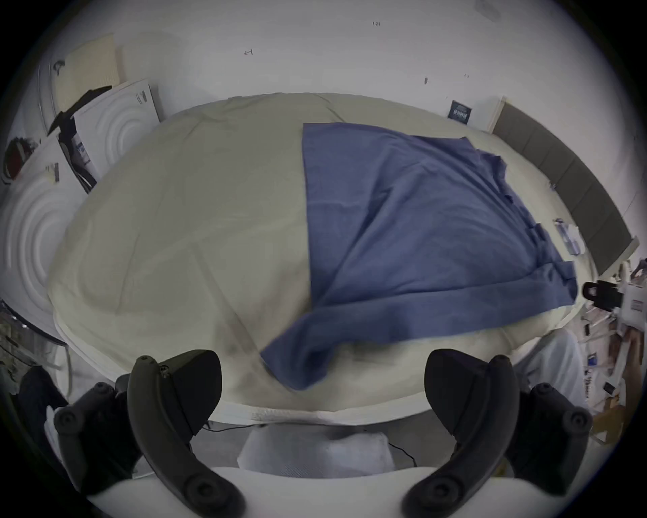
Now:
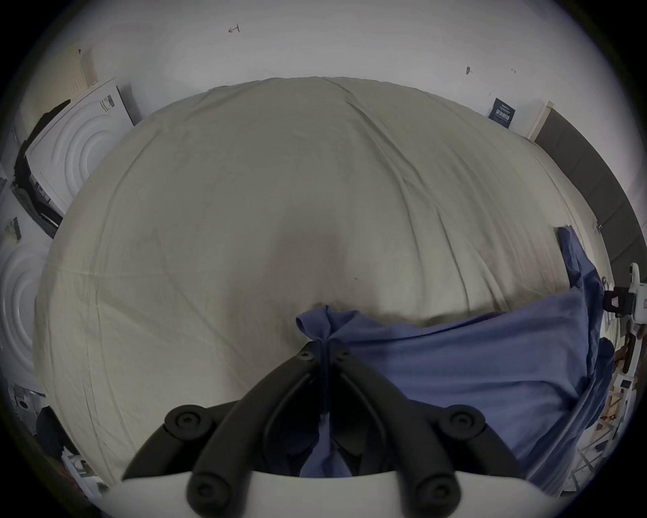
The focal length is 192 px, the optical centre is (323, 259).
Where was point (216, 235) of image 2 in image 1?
[266, 136]
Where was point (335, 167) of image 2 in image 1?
[317, 121]
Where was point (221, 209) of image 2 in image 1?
[267, 131]
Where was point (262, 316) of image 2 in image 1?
[286, 147]
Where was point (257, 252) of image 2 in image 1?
[284, 138]
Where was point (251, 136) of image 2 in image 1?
[276, 114]
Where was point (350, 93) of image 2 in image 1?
[331, 98]
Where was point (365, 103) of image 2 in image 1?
[338, 102]
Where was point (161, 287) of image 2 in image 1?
[238, 149]
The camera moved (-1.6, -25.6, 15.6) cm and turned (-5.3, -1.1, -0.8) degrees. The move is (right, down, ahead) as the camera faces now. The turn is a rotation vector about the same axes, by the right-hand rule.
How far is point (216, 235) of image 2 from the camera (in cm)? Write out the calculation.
Same point in image 1: (266, 136)
Lens distortion: too large to triangulate
Depth ≈ 14.3 cm
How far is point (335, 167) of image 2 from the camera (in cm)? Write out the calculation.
Same point in image 1: (317, 121)
Lens distortion: too large to triangulate
Depth ≈ 18.1 cm
